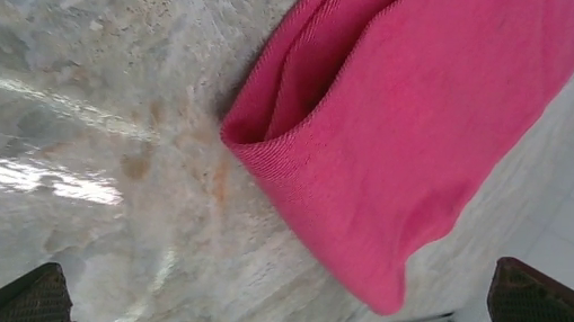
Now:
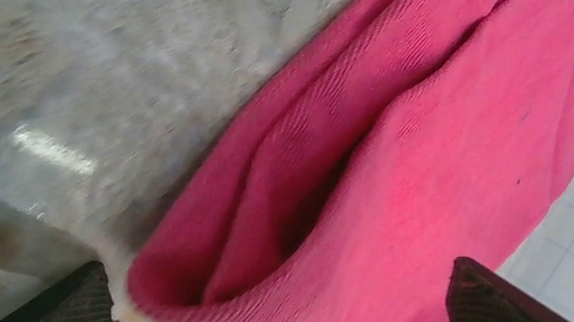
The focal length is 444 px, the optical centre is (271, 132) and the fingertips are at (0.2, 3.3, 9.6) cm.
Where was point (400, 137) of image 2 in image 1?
[382, 43]
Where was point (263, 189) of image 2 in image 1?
[292, 81]
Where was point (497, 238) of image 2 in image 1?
[497, 130]
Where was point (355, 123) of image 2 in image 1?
[349, 35]
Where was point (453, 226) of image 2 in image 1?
[449, 117]
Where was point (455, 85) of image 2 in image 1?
[421, 3]
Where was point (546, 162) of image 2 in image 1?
[534, 64]
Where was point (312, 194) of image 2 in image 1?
[325, 84]
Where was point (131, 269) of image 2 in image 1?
[220, 130]
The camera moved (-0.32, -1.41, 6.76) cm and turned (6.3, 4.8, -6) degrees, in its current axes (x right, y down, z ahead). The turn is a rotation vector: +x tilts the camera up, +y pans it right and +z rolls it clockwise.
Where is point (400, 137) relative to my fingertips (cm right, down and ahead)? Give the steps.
In image 1: (382, 43)
Lens distortion: small
Without the rotation = (382, 43) rotated by (-6.3, -4.8, 6) degrees = (348, 104)
Disparity in x = 348 - 400 = -52 px
Pixels from centre = 348 - 271 = 77 px
Depth = (focal length × move right - pixels from centre × move ahead) / disparity = (444 × (-0.32) - 77 × 6.76) / (-52) = (-142.08 - 520.52) / (-52) = -662.6 / (-52) = 12.7 cm
Right of the camera = (x - centre x) × depth / focal length = (400 - 271) × 12.7 / 444 = 3.7 cm
Down from the camera = (y - centre y) × depth / focal length = (137 - 132) × 12.7 / 444 = 0.1 cm
Offset = (right, down, depth) - fingertips = (3.7, 0.1, 12.7) - (0.2, 3.3, 9.6) = (3.5, -3.2, 3.1) cm
Between the fingers? no
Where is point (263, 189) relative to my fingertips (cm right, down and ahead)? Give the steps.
In image 1: (292, 81)
Lens distortion: small
Without the rotation = (292, 81) rotated by (-6.3, -4.8, 6) degrees = (257, 131)
Disparity in y = 131 - 189 = -58 px
Pixels from centre = 131 - 132 = -1 px
Depth = (focal length × move down - pixels from centre × move ahead) / disparity = (444 × (-1.41) - (-1) × 6.76) / (-58) = (-626.04 - (-6.76)) / (-58) = -619.28 / (-58) = 10.7 cm
Right of the camera = (x - centre x) × depth / focal length = (263 - 271) × 10.7 / 444 = -0.2 cm
Down from the camera = (y - centre y) × depth / focal length = (189 - 132) × 10.7 / 444 = 1.4 cm
Offset = (right, down, depth) - fingertips = (-0.2, 1.4, 10.7) - (0.2, 3.3, 9.6) = (-0.4, -1.9, 1.1) cm
Between the fingers? no
